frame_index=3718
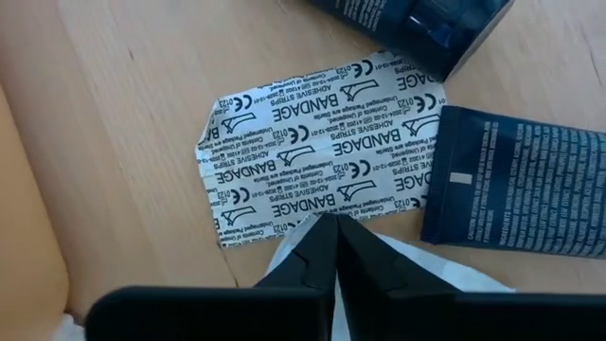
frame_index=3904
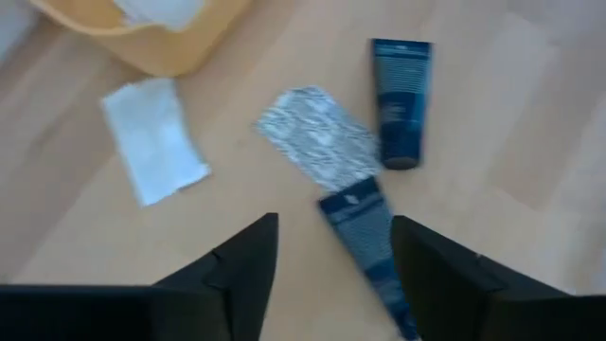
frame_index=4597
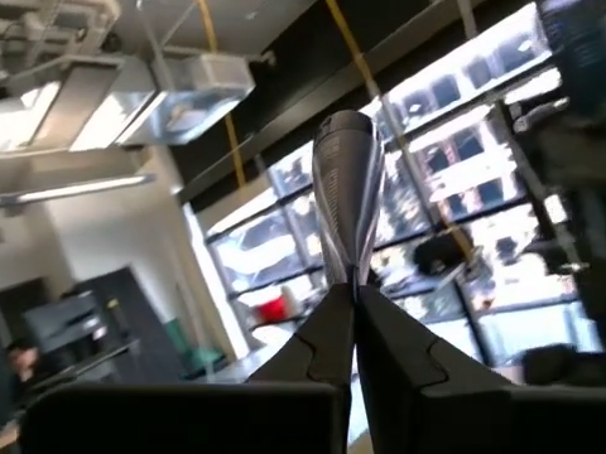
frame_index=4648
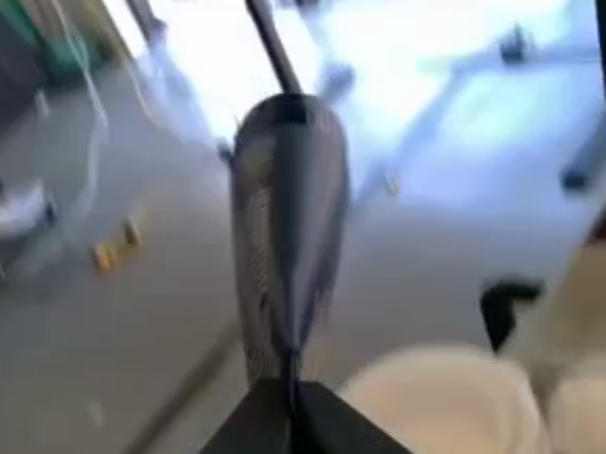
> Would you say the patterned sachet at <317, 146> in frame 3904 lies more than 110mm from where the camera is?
yes
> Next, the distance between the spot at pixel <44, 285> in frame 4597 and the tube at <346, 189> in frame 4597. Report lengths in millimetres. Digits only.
4872
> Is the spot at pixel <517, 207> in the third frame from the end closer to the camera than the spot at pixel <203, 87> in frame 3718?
no
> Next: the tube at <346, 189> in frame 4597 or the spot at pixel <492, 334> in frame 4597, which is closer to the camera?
tube at <346, 189> in frame 4597
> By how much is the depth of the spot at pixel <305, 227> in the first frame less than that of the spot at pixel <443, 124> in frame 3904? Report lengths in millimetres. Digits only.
118
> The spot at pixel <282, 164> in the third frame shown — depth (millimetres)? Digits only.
4241
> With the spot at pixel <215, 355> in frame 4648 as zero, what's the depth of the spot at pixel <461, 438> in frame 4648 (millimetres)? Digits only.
-1730
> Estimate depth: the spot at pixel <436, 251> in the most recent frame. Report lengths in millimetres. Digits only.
2107
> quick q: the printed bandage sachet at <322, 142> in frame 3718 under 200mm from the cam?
yes
